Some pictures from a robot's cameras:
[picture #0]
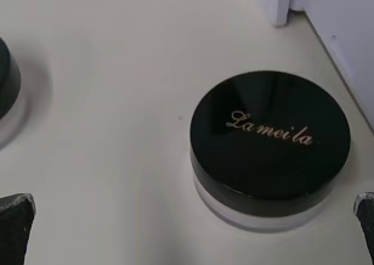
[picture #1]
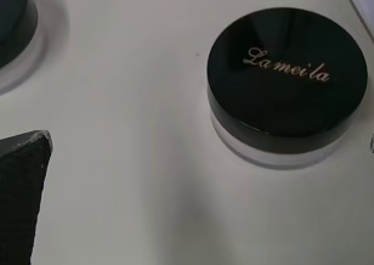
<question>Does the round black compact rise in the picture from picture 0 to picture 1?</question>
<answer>yes</answer>
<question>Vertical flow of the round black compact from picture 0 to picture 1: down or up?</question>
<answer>up</answer>
